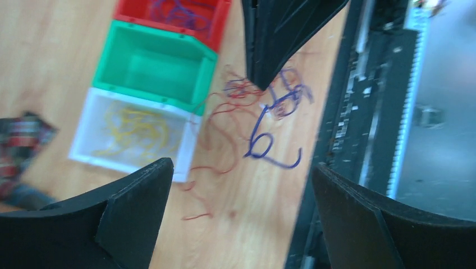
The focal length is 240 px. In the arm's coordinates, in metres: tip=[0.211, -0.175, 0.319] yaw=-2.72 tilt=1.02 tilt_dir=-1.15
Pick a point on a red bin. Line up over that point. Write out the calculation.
Red bin: pixel (222, 25)
Spot straight below the gripper: (242, 171)
Gap right in the picture ≈ -0.044 m
Gap up in the picture ≈ 0.272 m
Picture right, in the arm's axes = (cos(yaw), sin(yaw)) = (cos(-2.72), sin(-2.72)) = (-0.912, -0.409)
Picture up, in the arm's axes = (-sin(yaw), cos(yaw)) = (0.409, -0.912)
Move = gap right × picture right + gap up × picture up = -0.044 × (-0.912, -0.409) + 0.272 × (0.409, -0.912) = (0.151, -0.230) m
Goal = tip + move = (0.211, -0.175) + (0.151, -0.230) = (0.362, -0.405) m
Distance to move = √(0.151² + (-0.230)²) = 0.275 m
Already lined up (within 0.02 m)? 0.275 ≥ 0.02, so no
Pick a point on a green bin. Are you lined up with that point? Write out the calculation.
Green bin: pixel (112, 62)
Spot straight below the gripper: (242, 171)
Gap right in the picture ≈ -0.229 m
Gap up in the picture ≈ 0.183 m
Picture right, in the arm's axes = (cos(yaw), sin(yaw)) = (cos(-2.72), sin(-2.72)) = (-0.912, -0.409)
Picture up, in the arm's axes = (-sin(yaw), cos(yaw)) = (0.409, -0.912)
Move = gap right × picture right + gap up × picture up = -0.229 × (-0.912, -0.409) + 0.183 × (0.409, -0.912) = (0.284, -0.073) m
Goal = tip + move = (0.211, -0.175) + (0.284, -0.073) = (0.495, -0.248) m
Distance to move = √(0.284² + (-0.073)²) = 0.293 m
Lined up (within 0.02 m)? 0.293 ≥ 0.02, so no
